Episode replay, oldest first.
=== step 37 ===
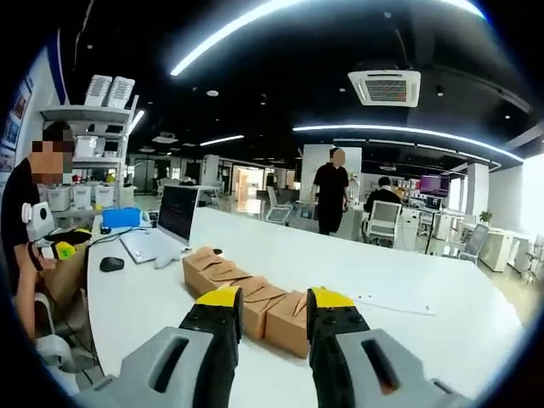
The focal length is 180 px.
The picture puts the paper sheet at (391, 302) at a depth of 0.385 m.
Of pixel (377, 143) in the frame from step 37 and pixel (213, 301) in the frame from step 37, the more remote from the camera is pixel (377, 143) in the frame from step 37.
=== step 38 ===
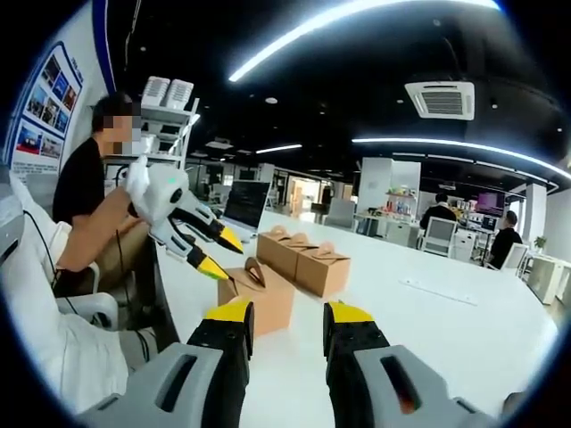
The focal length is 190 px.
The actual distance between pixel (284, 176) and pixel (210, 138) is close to 2.660 m.
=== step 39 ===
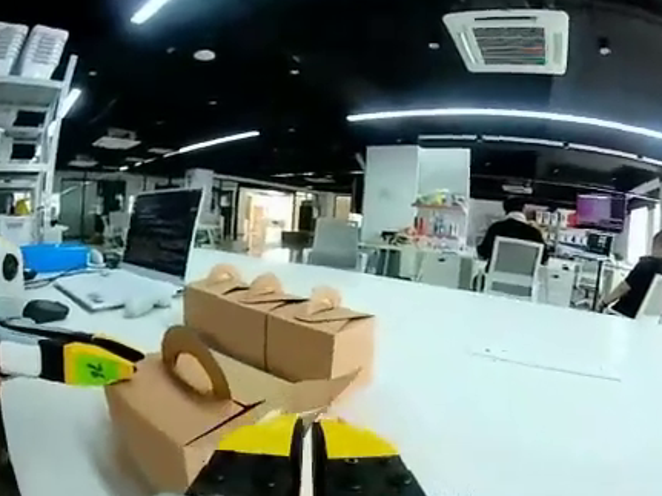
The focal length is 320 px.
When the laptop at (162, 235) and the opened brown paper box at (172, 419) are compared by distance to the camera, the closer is the opened brown paper box.
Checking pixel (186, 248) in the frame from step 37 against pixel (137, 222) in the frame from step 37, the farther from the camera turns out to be pixel (137, 222) in the frame from step 37.
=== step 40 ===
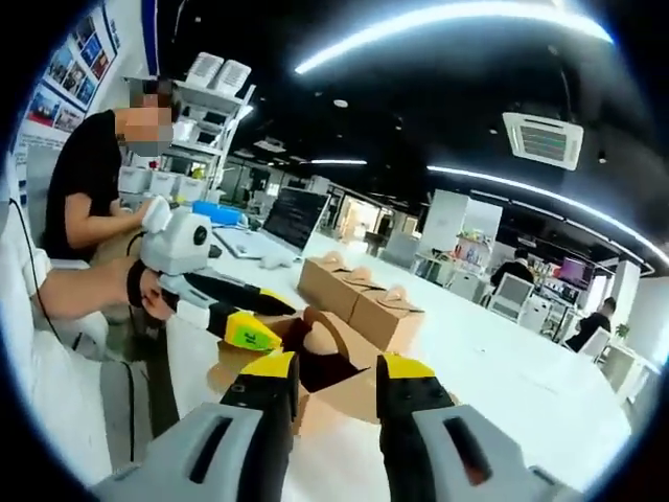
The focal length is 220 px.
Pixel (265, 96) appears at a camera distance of 3.052 m.
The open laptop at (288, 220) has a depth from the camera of 0.891 m.
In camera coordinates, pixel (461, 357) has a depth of 0.391 m.
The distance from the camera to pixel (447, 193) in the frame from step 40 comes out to 4.895 m.
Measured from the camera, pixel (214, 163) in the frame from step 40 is 2.082 m away.
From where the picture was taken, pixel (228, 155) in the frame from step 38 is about 5.550 m away.
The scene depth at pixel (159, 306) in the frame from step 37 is 0.306 m.
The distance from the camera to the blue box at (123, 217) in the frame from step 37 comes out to 0.781 m.
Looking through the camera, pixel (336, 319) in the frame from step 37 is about 0.076 m away.
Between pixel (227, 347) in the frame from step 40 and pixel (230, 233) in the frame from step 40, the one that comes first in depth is pixel (227, 347) in the frame from step 40.
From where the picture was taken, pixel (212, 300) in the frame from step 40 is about 0.172 m away.
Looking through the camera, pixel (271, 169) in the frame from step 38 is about 5.367 m away.
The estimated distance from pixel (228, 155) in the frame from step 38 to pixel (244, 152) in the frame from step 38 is 0.533 m.
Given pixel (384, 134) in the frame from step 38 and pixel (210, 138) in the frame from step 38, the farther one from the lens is pixel (210, 138) in the frame from step 38.
